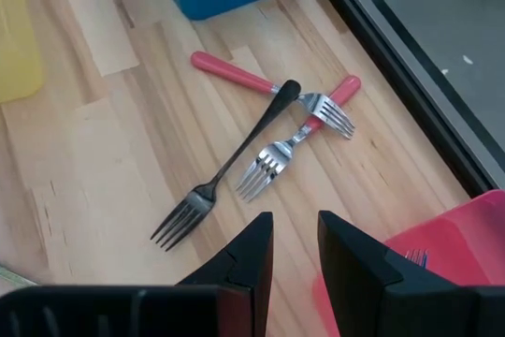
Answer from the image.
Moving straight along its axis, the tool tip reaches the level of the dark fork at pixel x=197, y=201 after 15 cm.
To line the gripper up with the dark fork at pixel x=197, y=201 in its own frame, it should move 8 cm to the left and 7 cm down.
